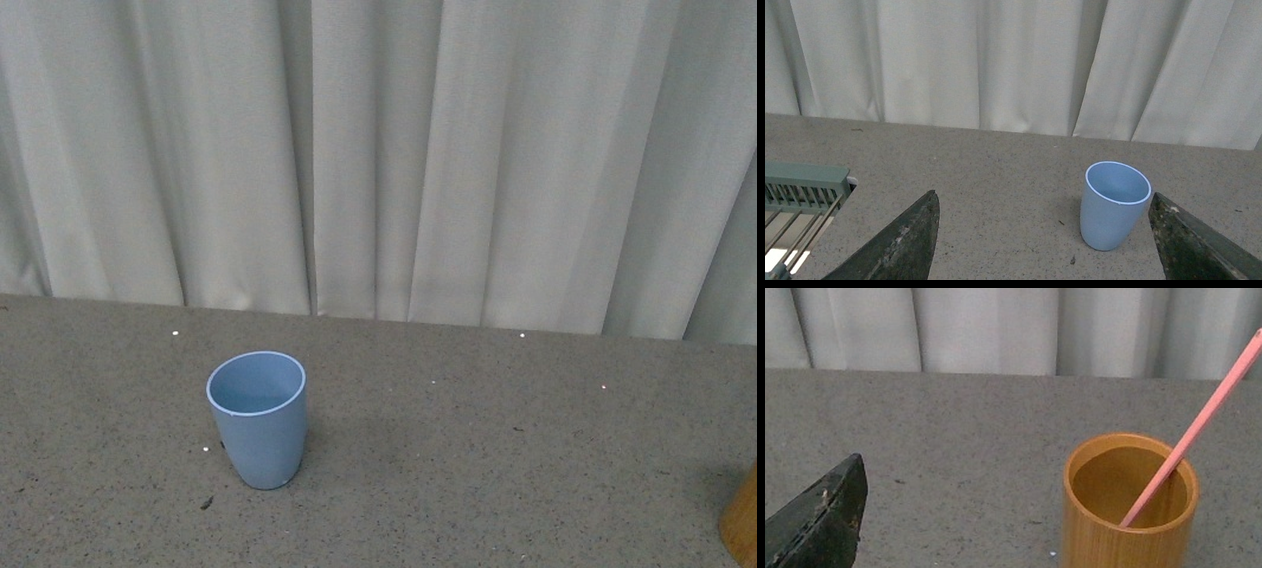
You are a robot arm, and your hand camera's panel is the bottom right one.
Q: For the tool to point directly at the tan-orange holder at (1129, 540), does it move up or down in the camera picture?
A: Down
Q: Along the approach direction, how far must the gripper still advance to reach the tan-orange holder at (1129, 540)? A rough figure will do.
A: 12 cm
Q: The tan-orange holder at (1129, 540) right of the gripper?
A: Yes
